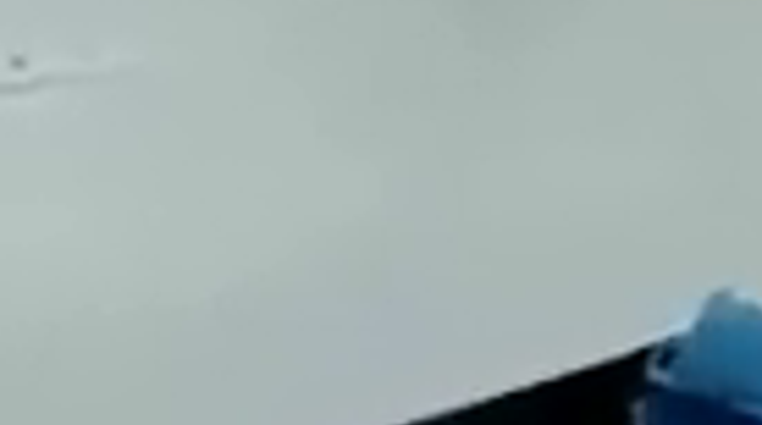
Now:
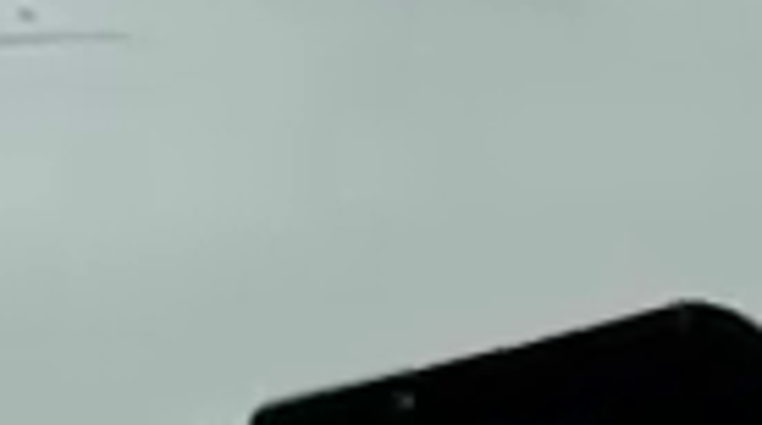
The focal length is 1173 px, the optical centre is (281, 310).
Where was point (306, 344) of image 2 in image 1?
[299, 404]
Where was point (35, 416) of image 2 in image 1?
out of view
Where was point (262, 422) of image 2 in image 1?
out of view
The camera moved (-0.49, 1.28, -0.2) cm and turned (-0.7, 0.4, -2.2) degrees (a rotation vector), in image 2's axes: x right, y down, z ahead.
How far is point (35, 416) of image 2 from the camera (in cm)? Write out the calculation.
Same point in image 1: out of view, so can't triangulate
Estimated depth ≈ 33.4 cm
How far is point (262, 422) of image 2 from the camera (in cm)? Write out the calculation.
Same point in image 1: out of view, so can't triangulate
Estimated depth ≈ 34.6 cm
